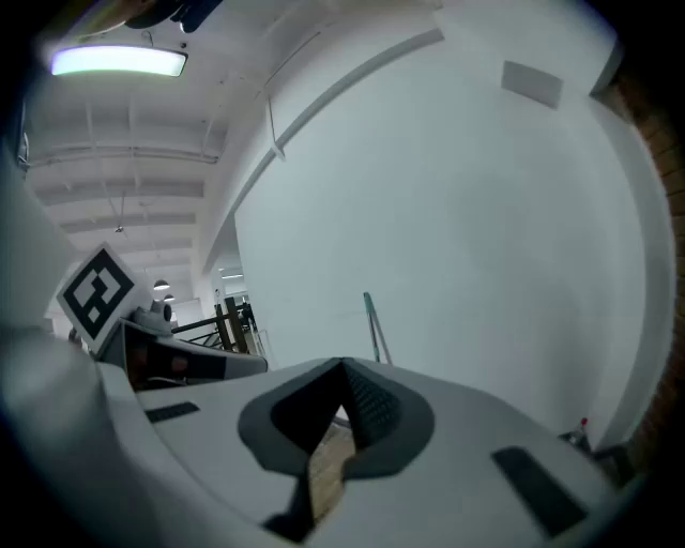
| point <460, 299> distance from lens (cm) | 47.7 |
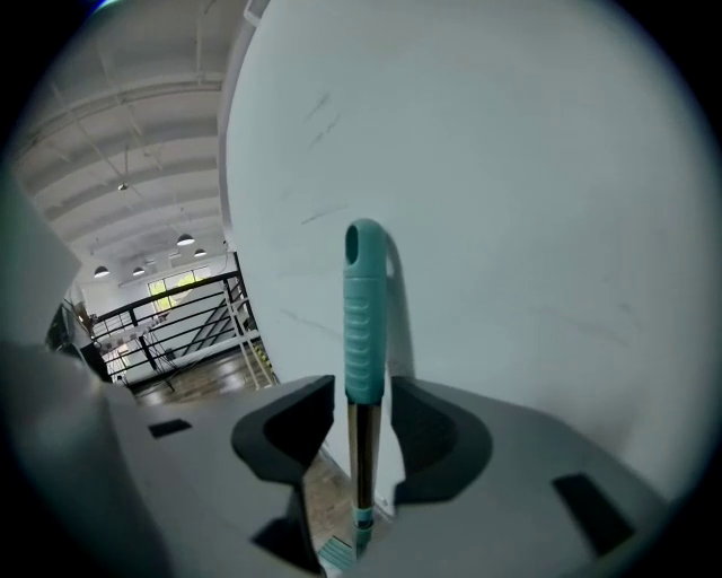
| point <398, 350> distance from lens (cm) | 9.8 |
